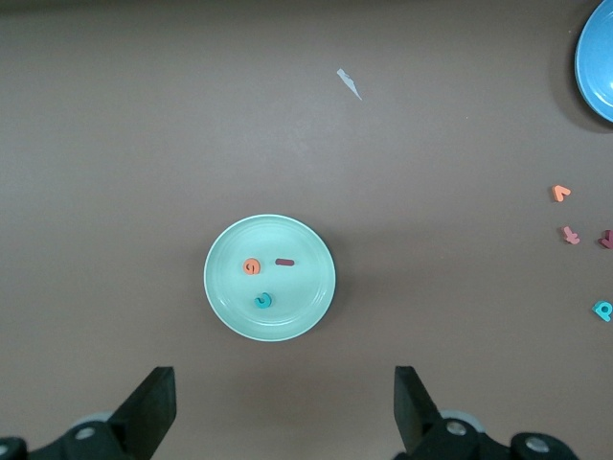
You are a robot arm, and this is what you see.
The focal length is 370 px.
<question>At which pixel can you see a green plate, and how far away, in centimetres?</question>
<answer>x=311, y=307, 57.9 cm</answer>
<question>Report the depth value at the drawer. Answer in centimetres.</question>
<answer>drawer not visible</answer>
<question>Find the distance between the spot at pixel x=31, y=38 and the camera. Answer in centimetres.</question>
<answer>53.1 cm</answer>
<question>What's the depth of the spot at pixel x=208, y=34 in this frame in centimetres?</question>
<answer>53.1 cm</answer>
